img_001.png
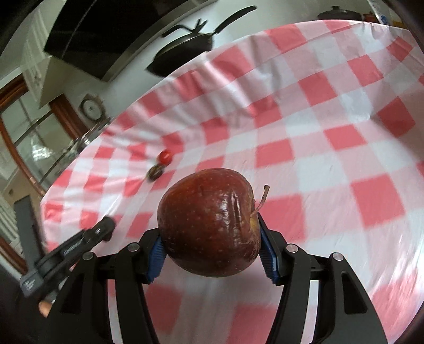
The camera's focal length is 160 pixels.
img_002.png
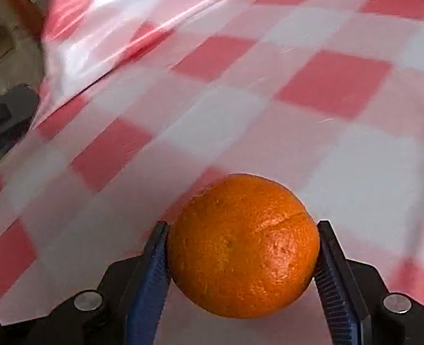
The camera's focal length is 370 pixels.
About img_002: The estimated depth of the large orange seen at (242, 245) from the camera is 10cm.
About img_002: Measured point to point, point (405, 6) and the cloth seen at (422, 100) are 11cm apart.
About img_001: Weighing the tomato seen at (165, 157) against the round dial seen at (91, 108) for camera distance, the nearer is the tomato.
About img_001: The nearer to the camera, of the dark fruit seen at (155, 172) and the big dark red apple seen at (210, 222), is the big dark red apple.
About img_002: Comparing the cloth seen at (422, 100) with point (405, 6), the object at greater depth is point (405, 6).
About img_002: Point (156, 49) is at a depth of 34cm.
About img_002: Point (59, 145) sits 30cm from the camera.
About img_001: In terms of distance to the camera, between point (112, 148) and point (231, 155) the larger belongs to point (112, 148).
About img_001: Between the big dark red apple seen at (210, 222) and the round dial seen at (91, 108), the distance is 140cm.
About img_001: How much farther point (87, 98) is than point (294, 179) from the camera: 68cm.
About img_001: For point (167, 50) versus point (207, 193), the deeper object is point (167, 50).
